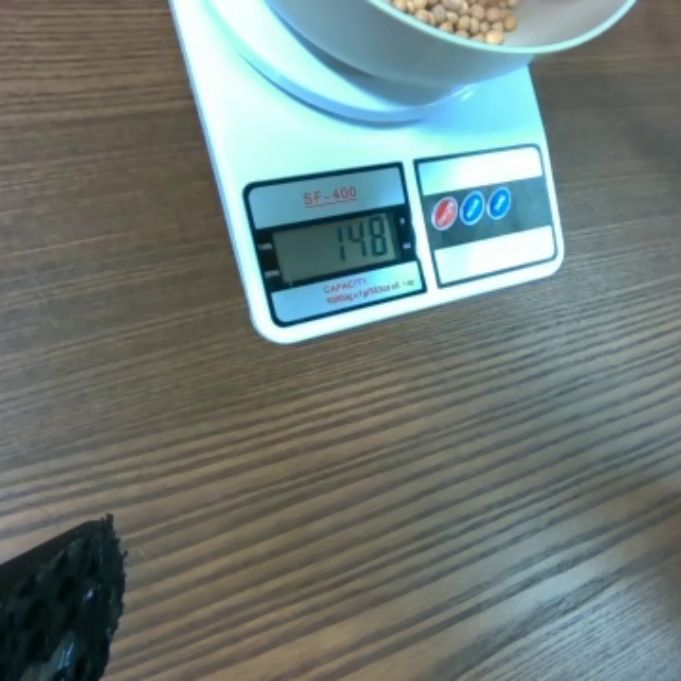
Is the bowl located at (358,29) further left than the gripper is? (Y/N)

Y.

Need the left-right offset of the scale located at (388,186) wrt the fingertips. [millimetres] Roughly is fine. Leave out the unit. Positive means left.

+14

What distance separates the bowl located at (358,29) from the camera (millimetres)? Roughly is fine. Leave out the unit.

184

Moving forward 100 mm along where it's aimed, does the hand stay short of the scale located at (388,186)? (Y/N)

Y.

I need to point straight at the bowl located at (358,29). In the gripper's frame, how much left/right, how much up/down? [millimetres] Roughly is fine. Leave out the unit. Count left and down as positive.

+19, -76

